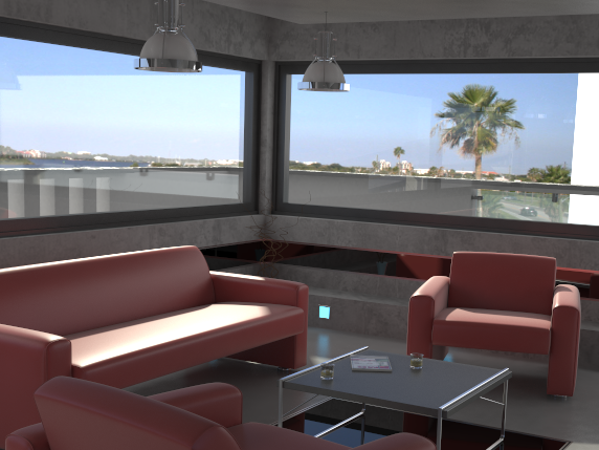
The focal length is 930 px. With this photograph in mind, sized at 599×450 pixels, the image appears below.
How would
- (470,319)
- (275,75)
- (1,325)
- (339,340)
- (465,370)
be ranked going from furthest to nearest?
1. (275,75)
2. (339,340)
3. (470,319)
4. (465,370)
5. (1,325)

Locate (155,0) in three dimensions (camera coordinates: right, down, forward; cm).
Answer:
(-116, -180, 766)

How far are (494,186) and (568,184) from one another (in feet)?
2.13

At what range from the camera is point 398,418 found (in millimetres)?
5782

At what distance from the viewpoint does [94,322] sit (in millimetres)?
5990

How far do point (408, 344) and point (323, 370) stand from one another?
1.64m

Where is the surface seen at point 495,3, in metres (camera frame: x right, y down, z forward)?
(1.30, -1.45, 6.18)

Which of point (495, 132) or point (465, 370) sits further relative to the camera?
point (495, 132)

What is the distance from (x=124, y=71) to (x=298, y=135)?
85.2 inches

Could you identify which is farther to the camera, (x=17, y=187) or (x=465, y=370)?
(x=17, y=187)

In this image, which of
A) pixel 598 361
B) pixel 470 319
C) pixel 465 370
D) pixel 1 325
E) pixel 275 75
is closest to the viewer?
pixel 1 325

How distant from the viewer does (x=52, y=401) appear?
10.1 ft

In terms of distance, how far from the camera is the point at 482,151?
8247 mm

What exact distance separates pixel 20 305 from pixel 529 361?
13.3 feet

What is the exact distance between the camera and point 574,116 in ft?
25.6

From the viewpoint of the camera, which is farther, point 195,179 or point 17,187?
point 195,179

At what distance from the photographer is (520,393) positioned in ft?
21.1

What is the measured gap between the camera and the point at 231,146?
29.4ft

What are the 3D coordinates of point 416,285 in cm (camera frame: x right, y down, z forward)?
(107, 56, 845)

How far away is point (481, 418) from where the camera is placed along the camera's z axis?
5.82 meters

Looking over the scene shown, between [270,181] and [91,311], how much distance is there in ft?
11.9

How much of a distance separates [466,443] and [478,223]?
128 inches

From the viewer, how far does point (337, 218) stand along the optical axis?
29.4ft
